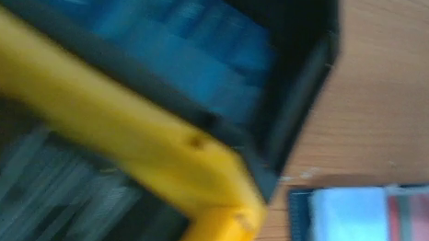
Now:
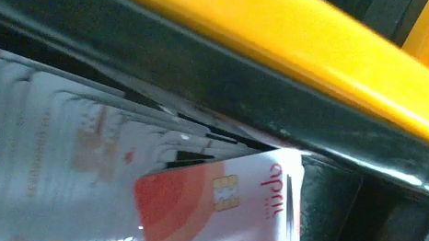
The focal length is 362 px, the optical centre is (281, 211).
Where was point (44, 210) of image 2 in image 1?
out of view
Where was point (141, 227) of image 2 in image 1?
out of view
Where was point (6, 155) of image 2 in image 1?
out of view
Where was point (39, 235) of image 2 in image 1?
out of view
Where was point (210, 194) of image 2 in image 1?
out of view
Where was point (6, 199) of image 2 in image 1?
out of view
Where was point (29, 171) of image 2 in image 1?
out of view
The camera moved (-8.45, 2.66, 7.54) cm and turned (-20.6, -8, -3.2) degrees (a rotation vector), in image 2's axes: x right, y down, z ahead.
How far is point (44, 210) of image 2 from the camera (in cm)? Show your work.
In image 1: out of view, so can't triangulate
Estimated depth ≈ 10.4 cm
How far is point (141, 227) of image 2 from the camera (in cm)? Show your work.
In image 1: out of view, so can't triangulate
Estimated depth ≈ 11.1 cm
